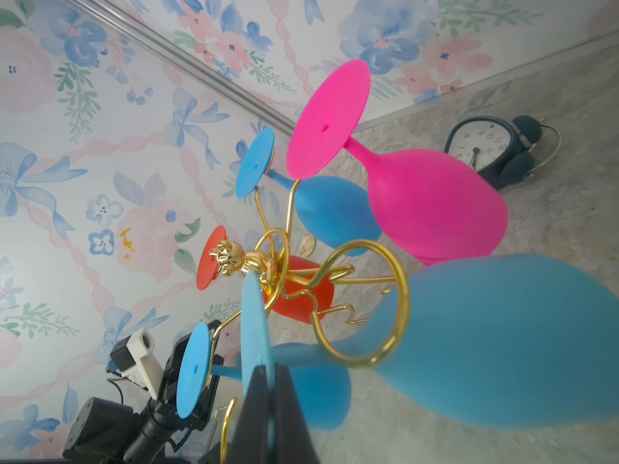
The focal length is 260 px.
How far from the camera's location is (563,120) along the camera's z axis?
0.359 metres

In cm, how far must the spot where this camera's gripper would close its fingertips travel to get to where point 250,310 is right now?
2.8

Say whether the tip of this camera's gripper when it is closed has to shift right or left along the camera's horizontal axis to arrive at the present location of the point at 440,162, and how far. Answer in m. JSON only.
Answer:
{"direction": "right", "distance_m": 0.108}

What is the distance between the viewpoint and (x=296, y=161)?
0.183 m

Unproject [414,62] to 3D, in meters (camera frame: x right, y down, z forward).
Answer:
(0.174, -0.273, 0.478)

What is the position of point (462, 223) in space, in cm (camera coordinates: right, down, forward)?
(11.0, -0.6, 21.1)

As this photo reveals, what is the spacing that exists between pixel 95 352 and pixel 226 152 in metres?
0.594

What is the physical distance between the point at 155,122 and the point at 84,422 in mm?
596

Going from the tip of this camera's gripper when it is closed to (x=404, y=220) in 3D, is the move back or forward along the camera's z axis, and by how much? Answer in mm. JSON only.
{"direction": "forward", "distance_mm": 118}

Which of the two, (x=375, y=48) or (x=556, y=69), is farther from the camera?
(x=375, y=48)

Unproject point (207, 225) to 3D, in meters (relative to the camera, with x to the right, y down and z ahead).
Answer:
(-0.294, -0.017, 0.705)

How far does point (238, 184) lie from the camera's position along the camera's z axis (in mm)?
282

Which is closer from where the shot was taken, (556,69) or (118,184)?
(556,69)

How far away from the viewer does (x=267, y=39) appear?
517mm

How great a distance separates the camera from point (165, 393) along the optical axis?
0.328 meters

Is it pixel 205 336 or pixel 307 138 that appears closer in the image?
pixel 307 138

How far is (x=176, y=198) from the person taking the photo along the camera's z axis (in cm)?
65.2

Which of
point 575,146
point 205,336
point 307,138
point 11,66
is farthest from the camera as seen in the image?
point 11,66

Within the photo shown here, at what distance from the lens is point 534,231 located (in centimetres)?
34.4

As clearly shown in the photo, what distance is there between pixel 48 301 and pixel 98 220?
0.199m

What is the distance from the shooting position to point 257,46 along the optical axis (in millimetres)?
541

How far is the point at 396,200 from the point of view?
0.204m

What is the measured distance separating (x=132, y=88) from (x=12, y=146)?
0.900ft

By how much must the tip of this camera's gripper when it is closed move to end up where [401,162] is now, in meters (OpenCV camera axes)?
(0.079, -0.098, 0.106)

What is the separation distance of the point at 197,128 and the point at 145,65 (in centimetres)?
17.8

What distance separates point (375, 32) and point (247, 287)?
479 mm

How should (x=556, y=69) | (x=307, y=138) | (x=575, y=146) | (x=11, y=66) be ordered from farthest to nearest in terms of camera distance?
(x=11, y=66)
(x=556, y=69)
(x=575, y=146)
(x=307, y=138)
